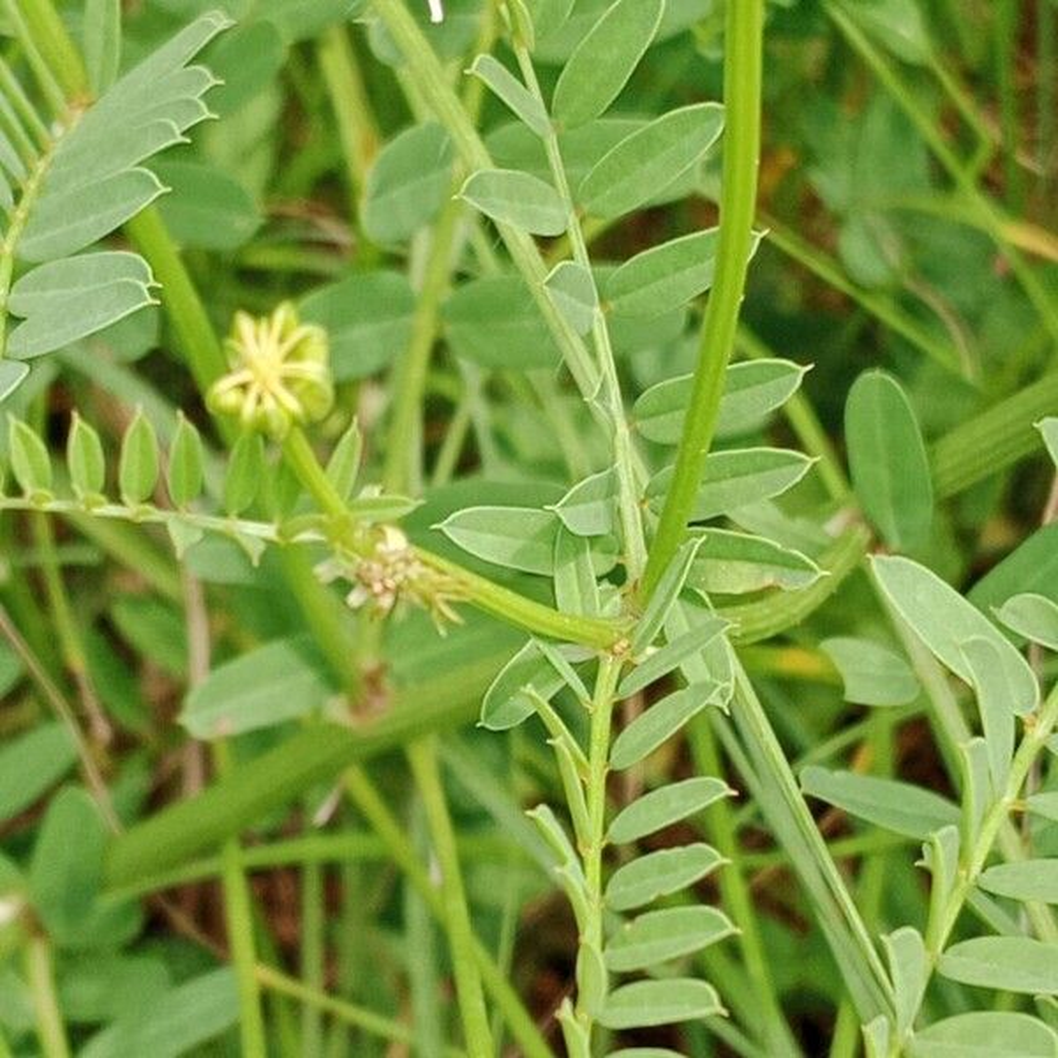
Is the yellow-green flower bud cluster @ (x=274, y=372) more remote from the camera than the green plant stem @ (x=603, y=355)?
No.
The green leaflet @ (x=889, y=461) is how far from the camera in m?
0.304
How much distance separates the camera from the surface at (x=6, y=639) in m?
0.364
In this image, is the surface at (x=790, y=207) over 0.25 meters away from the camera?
Yes.
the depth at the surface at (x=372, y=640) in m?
0.322
